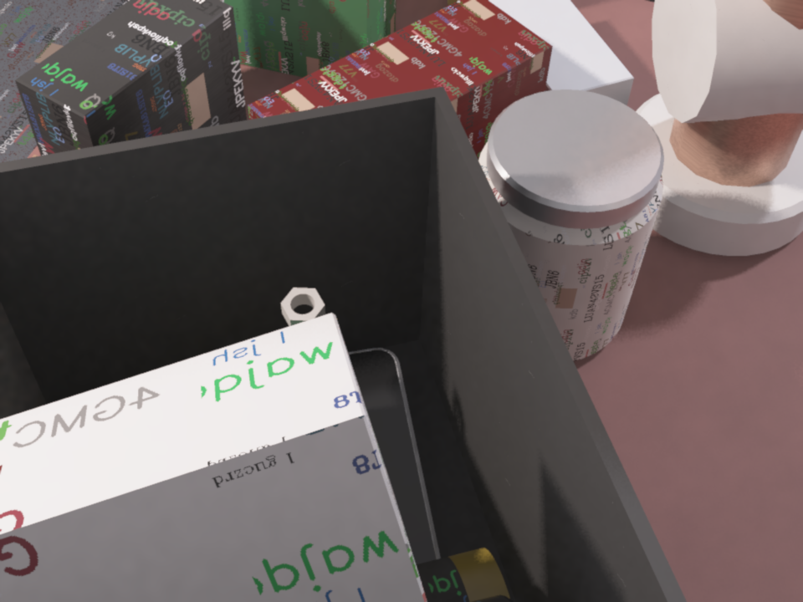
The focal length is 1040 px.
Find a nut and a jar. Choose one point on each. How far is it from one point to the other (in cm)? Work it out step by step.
Nut: pixel (302, 298), depth ≈ 44.4 cm
Jar: pixel (578, 203), depth ≈ 45.6 cm
Gap in the image plane ≈ 12.7 cm
Depth gap = 45.6 − 44.4 = 1.2 cm
Straight-line distance = √(gap in the image plane² + depth gap²) = √(12.7² + 1.2²) = 12.8 cm
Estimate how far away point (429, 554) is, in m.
0.44
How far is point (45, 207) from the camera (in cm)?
40.8
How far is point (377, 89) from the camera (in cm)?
55.1
